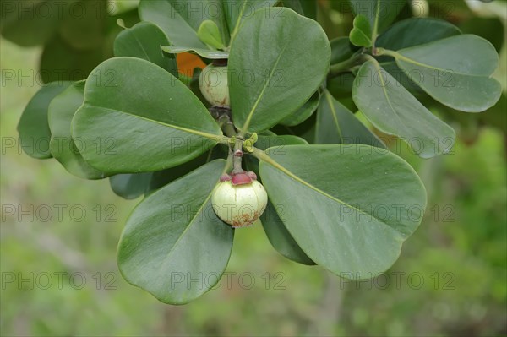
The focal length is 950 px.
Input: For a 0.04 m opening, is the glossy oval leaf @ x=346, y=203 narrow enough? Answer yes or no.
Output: No
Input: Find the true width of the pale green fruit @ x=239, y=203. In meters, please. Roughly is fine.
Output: Maybe 0.04 m.
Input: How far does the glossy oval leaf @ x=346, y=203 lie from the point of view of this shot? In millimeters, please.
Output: That's 760 mm.
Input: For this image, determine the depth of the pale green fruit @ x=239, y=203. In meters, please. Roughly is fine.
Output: Looks like 0.74 m.
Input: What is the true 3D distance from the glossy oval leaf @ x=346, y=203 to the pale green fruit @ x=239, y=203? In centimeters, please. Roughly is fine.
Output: Roughly 9 cm.
